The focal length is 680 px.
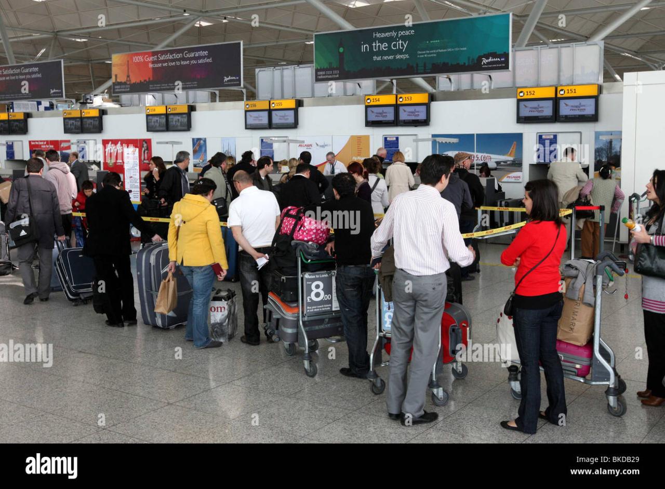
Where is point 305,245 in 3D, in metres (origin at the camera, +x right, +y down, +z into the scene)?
(-0.21, 0.00, 5.31)

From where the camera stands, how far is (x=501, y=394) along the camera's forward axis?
16.3 feet

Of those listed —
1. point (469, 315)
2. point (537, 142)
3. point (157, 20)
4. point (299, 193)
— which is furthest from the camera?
point (157, 20)

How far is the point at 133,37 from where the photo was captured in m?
29.3

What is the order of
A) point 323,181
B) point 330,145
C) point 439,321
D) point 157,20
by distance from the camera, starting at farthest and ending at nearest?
point 157,20 > point 330,145 > point 323,181 > point 439,321

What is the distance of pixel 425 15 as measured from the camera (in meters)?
19.1

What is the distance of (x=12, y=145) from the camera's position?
20703 millimetres

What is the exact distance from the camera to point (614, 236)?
453 inches

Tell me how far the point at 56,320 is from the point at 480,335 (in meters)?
4.47

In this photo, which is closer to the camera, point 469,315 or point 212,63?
point 469,315

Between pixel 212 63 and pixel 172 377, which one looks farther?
pixel 212 63

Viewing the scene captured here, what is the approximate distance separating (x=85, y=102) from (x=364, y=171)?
13.5 m

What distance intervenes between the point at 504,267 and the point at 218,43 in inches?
372

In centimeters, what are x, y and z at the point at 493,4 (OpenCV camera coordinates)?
(502, -749, 2122)

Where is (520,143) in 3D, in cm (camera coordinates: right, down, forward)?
(355, -190, 1281)

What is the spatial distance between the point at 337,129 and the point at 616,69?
3046 cm

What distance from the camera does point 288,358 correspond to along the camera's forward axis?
5.89 m

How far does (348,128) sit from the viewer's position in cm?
1465

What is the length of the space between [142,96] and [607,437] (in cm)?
1972

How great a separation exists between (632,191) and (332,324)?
718 centimetres

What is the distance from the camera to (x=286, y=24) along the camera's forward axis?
2609 centimetres

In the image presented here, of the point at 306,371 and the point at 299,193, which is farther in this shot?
the point at 299,193

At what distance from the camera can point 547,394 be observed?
4348 millimetres
